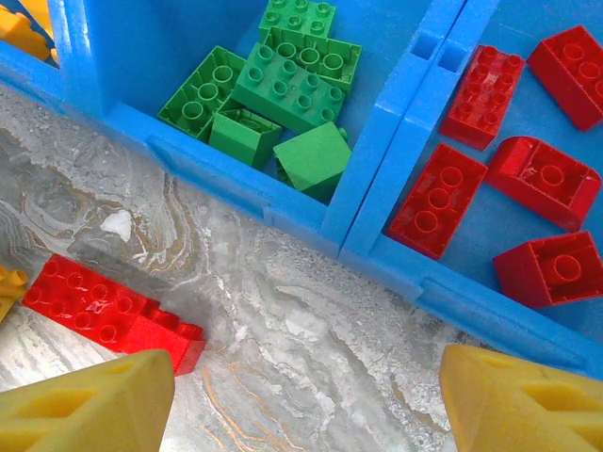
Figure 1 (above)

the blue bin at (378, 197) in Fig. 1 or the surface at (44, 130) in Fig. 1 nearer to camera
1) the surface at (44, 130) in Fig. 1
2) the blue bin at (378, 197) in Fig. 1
2
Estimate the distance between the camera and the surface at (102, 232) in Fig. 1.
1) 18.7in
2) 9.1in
2
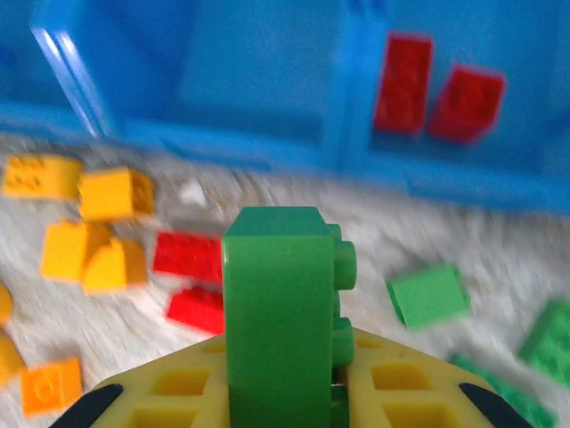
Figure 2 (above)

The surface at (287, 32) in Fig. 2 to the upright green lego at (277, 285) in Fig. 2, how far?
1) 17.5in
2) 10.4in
2
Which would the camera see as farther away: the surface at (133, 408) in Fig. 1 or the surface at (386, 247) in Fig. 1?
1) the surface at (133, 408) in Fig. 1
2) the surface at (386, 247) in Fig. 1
2
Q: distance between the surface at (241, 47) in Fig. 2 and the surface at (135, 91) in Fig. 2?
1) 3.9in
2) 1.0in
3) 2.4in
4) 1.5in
1
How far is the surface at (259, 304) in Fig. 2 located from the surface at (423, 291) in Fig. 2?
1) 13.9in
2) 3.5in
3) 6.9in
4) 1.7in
3
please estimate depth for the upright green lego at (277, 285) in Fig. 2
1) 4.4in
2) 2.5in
2
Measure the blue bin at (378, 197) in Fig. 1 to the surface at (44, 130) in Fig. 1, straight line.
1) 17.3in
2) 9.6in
2
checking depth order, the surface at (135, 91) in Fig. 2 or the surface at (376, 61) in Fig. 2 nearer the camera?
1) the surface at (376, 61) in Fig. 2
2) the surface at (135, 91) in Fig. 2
1
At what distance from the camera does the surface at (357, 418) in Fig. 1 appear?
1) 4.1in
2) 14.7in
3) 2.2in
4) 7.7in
4
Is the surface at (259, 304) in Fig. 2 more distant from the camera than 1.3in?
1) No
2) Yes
2
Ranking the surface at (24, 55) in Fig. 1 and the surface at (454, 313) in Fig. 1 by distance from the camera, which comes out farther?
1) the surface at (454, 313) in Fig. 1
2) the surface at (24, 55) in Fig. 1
2
